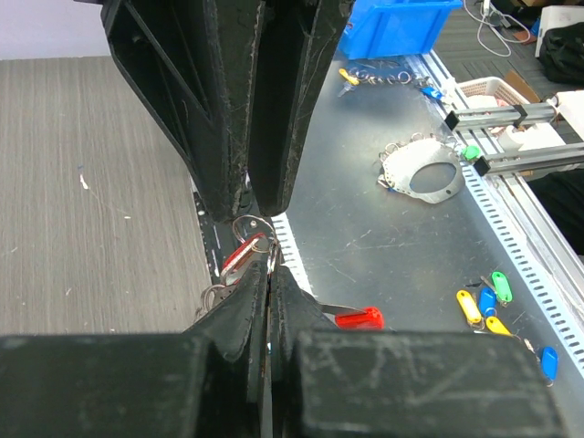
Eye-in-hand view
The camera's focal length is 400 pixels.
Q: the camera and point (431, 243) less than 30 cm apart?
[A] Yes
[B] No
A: [B]
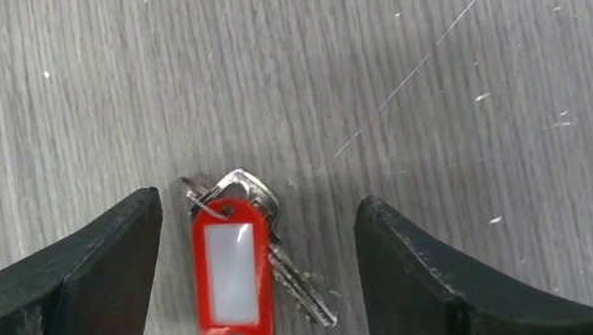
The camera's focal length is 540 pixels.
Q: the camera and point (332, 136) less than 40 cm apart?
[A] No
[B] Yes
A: [B]
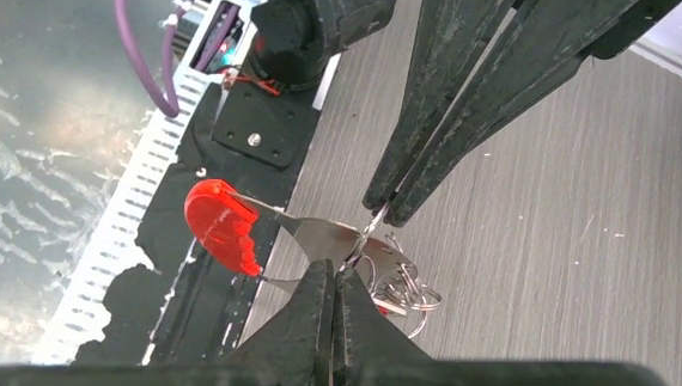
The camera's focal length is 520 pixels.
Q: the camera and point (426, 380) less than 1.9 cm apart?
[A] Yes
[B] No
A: [B]
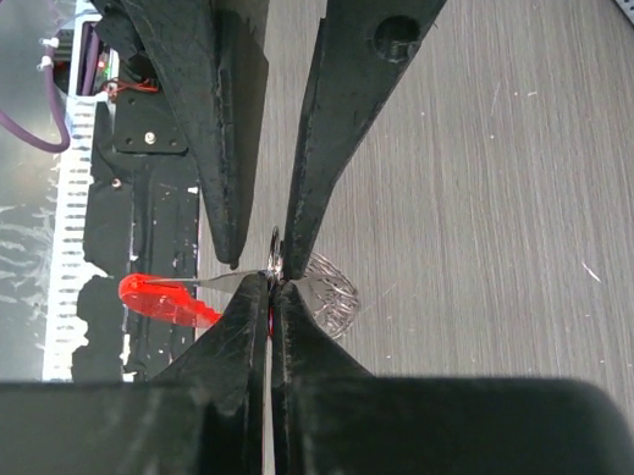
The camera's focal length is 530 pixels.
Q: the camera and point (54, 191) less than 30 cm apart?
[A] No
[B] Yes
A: [A]
